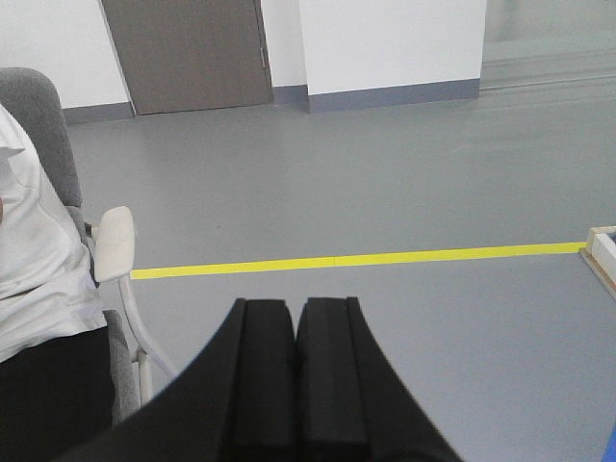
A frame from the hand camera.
[request] What's the distance from my viewpoint to the seated person near 39,278? In meters, please. Leave out the unit.
[reply] 0.66
[request] If I'm looking through this camera, how far away is the spot at pixel 577,58? In meters, please. Leave out the unit.
[reply] 2.73
[request] Along the viewing direction, how far away is the spot at pixel 243,250? In meters, please. Leave out the unit.
[reply] 1.70
